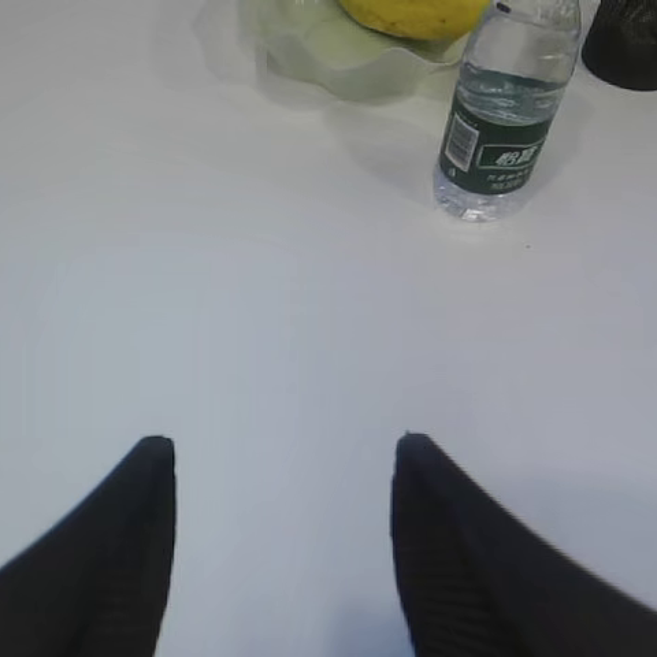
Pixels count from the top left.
Prompt: Please say distance from gripper finger tip until the bottle near (522,51). (in m)
Response: 0.313 m.

